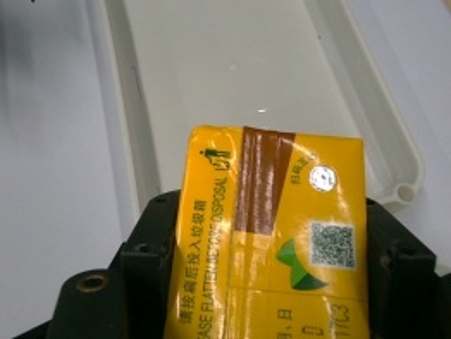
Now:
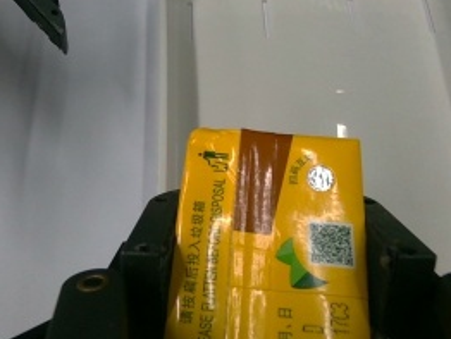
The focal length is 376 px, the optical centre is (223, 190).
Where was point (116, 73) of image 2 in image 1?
[67, 27]
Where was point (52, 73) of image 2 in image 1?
[16, 32]
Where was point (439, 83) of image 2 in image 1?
[305, 7]
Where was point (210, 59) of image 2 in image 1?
[139, 9]
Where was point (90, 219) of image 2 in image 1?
[67, 128]
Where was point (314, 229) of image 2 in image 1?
moved
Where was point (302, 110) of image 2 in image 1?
[211, 36]
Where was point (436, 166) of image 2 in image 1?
[308, 59]
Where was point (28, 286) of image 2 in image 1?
[29, 178]
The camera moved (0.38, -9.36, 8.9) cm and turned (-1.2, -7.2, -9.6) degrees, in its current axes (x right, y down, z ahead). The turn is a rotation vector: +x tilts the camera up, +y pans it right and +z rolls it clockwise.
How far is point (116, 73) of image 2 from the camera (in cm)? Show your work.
Match in image 1: (67, 27)
Lens distortion: small
Corrected for the turn = (67, 27) rotated by (1.2, 7.2, 9.6) degrees = (147, 5)
Shift in y = 5 - 73 = -68 px
Pixels from centre = 5 - 190 = -185 px
Depth = (focal length * move down - pixels from centre * move ahead) / shift = (376 * (-9.36) - (-185) * 8.9) / (-68) = (-3519.36 - (-1646.5)) / (-68) = -1872.86 / (-68) = 27.5 cm
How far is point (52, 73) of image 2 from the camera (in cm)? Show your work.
Match in image 1: (16, 32)
Lens distortion: small
Corrected for the turn = (16, 32) rotated by (1.2, 7.2, 9.6) degrees = (100, 4)
Shift in y = 4 - 73 = -69 px
Pixels from centre = 4 - 190 = -186 px
Depth = (focal length * move down - pixels from centre * move ahead) / shift = (376 * (-9.36) - (-186) * 8.9) / (-69) = (-3519.36 - (-1655.4)) / (-69) = -1863.96 / (-69) = 27.0 cm
